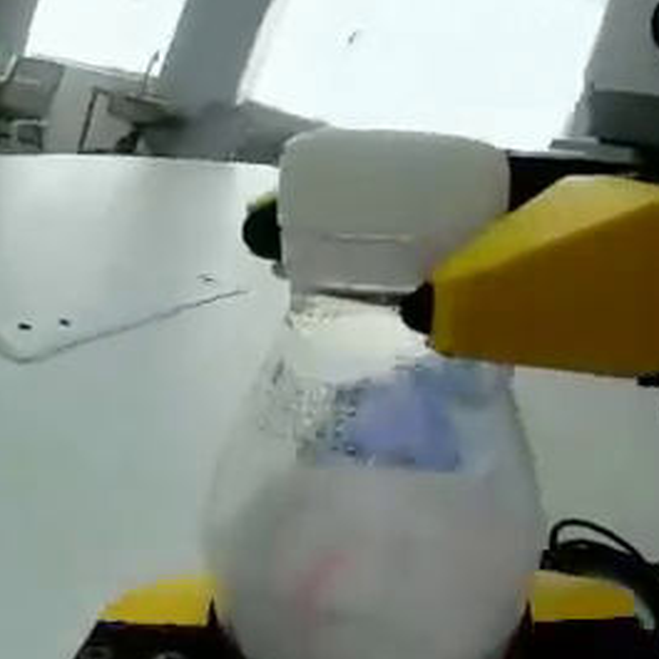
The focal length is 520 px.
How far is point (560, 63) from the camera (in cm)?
215.3
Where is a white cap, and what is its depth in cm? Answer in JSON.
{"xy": [374, 202], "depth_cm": 6.5}
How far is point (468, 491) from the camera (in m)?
0.069
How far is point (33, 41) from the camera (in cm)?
308.8
